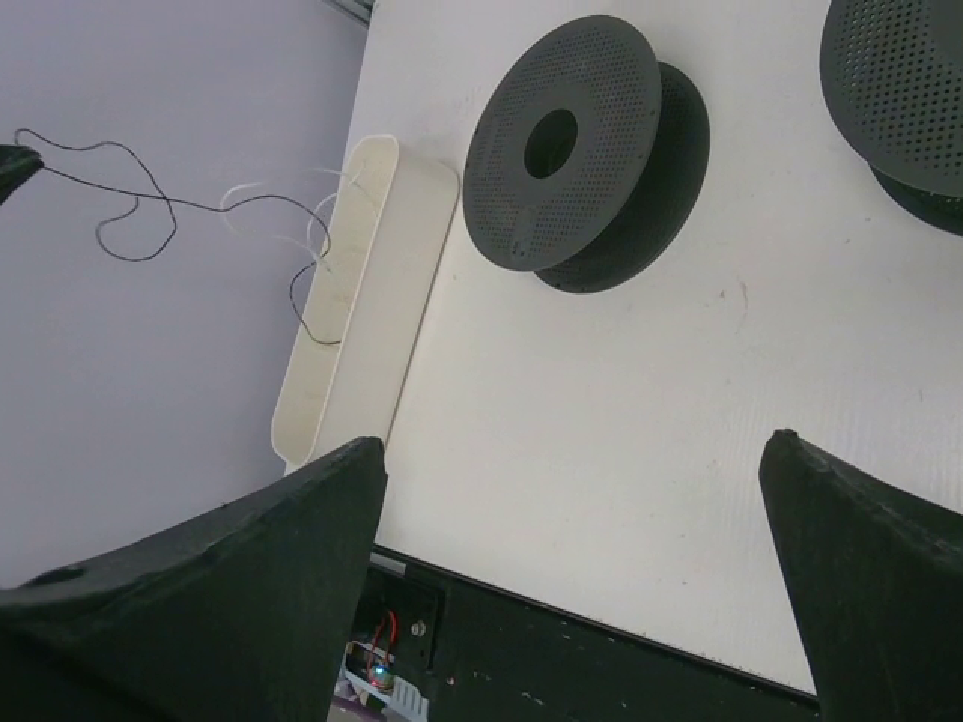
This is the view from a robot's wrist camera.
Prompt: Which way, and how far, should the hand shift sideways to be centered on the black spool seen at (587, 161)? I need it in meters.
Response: Right 0.014 meters.

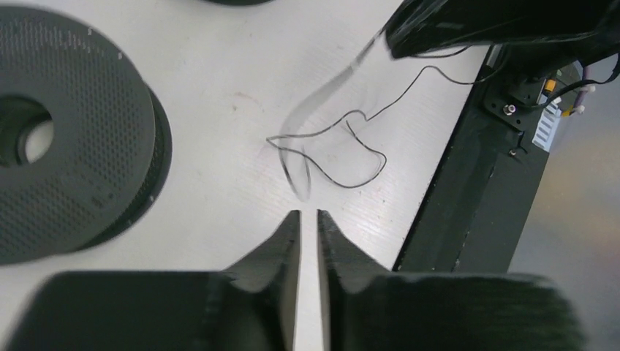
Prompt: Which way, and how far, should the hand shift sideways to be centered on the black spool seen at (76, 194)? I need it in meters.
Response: Left 0.173 meters.

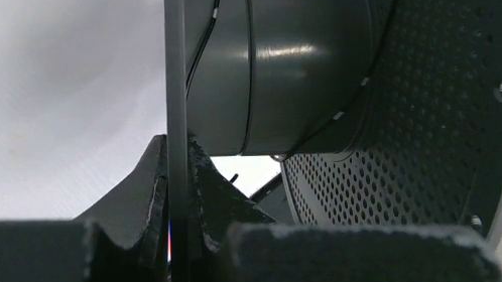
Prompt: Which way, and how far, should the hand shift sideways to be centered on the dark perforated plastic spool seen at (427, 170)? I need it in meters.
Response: Right 0.063 meters.

